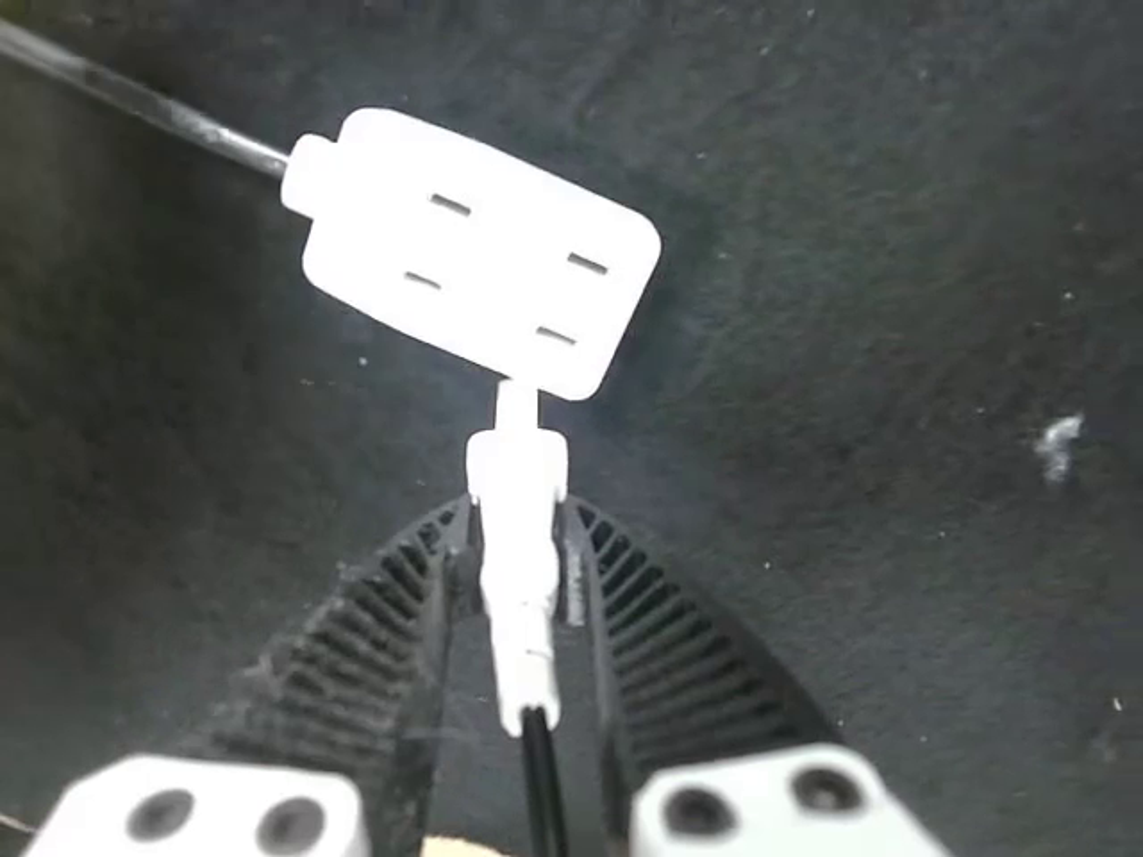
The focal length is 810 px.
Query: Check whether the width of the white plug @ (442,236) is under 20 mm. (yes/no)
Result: no
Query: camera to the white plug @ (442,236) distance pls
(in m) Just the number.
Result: 0.121
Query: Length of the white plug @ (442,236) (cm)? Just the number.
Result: 5.6
